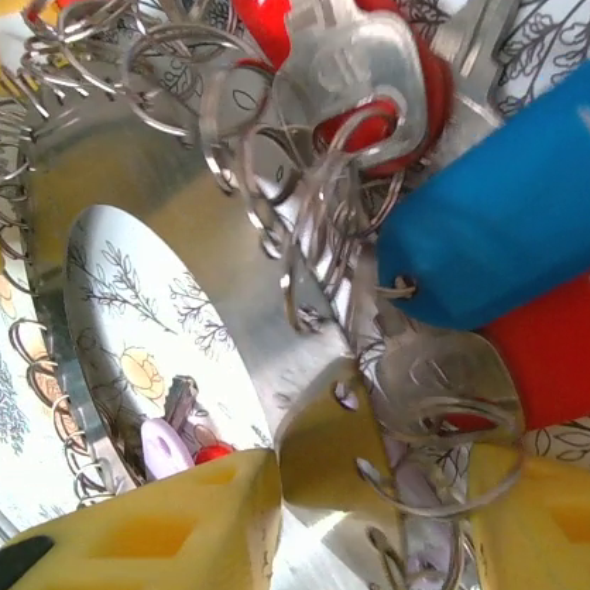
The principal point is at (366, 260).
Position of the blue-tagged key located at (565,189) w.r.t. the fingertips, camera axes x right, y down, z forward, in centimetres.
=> [2.3, -4.4, -2.7]
